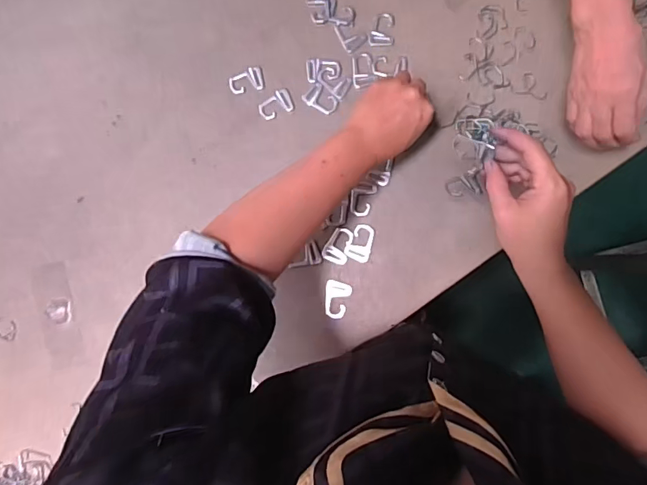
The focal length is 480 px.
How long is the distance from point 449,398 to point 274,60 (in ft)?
1.542

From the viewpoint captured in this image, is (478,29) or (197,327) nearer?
(197,327)

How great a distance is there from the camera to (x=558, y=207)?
1.241 feet

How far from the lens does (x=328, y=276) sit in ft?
1.908

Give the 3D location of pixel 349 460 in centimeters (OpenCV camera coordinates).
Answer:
(1.4, 11.4, 25.0)

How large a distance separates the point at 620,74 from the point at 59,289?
0.682 m

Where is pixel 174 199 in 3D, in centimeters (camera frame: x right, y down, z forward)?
(-18.5, -5.4, 62.2)

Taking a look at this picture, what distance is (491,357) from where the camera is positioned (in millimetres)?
1321

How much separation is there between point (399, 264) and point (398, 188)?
0.092 meters

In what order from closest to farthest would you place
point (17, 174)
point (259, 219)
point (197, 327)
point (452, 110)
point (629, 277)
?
point (197, 327) < point (259, 219) < point (452, 110) < point (17, 174) < point (629, 277)

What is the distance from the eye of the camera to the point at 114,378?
0.306 meters

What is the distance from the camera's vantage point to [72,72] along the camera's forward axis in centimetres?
65.0

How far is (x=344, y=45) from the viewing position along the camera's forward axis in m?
0.598

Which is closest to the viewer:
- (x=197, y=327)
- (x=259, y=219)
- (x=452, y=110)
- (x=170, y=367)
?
(x=170, y=367)

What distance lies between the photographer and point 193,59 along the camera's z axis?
0.622 meters

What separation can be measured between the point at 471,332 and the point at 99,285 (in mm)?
1028

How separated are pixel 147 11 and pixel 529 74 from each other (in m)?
0.491

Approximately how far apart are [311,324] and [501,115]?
1.110ft

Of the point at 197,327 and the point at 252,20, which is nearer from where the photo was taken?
the point at 197,327

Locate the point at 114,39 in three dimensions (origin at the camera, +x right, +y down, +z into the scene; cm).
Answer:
(-26.8, -26.2, 64.3)

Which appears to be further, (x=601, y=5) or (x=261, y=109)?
(x=261, y=109)

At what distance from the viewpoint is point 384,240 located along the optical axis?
0.575 m

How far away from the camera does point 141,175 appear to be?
63.2 cm
